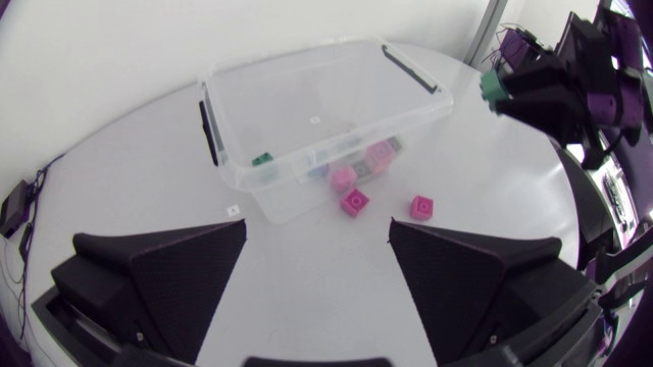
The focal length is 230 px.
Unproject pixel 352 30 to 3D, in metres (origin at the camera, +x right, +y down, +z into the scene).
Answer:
(0.112, -0.429, 0.632)

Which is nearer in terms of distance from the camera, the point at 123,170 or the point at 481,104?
the point at 123,170

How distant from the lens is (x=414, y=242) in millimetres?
82

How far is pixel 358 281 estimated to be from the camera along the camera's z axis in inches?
11.25

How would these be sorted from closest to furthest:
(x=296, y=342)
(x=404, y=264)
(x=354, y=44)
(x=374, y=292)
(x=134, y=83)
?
(x=404, y=264) < (x=296, y=342) < (x=374, y=292) < (x=354, y=44) < (x=134, y=83)

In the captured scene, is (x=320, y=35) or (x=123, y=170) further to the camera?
(x=320, y=35)

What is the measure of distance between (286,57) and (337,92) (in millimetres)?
138

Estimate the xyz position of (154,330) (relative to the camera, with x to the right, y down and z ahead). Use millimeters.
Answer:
(-44, 44, 38)

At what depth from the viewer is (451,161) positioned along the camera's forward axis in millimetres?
420

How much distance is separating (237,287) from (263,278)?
0.040 m

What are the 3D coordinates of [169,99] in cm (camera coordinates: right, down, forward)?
(-36.1, -16.4, 46.8)

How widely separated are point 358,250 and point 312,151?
195 mm

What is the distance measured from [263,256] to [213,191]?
13.5cm

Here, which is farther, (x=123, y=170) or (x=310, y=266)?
(x=123, y=170)

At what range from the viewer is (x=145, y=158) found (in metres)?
0.369

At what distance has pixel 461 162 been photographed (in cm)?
42.2

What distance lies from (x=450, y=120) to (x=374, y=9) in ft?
1.400

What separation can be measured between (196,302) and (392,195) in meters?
0.349

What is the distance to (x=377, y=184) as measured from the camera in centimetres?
37.7

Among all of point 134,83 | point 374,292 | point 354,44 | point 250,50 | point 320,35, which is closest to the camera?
point 374,292

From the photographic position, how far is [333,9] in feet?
1.775

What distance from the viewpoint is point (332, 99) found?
0.418 metres

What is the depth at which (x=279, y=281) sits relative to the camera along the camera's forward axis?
280 mm
